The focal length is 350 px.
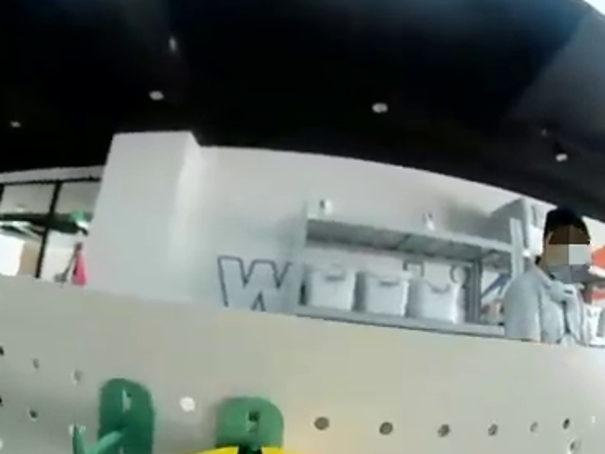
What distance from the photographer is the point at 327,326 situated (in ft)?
0.411

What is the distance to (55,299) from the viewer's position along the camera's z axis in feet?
0.403

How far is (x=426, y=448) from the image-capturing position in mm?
113

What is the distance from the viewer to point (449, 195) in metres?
2.807

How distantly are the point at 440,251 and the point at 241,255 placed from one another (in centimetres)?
151.5

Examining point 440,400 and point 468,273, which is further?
point 468,273

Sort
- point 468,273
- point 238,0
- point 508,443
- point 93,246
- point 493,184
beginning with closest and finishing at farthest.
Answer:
point 508,443
point 238,0
point 93,246
point 468,273
point 493,184

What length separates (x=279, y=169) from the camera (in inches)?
112.59

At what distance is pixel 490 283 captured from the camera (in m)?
2.599

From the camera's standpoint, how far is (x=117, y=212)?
98.42 inches

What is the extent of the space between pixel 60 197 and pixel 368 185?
3.190 meters

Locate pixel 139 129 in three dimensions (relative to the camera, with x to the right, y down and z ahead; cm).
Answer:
(-138.4, -90.5, 275.3)

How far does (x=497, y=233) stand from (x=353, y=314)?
144.2 cm

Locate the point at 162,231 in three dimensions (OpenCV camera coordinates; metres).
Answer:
(-1.042, 0.018, 2.472)

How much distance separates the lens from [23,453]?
0.100m

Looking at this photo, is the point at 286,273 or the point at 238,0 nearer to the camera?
the point at 238,0

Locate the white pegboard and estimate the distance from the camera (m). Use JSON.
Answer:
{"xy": [459, 438], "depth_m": 0.114}

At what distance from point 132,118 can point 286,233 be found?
162.1cm
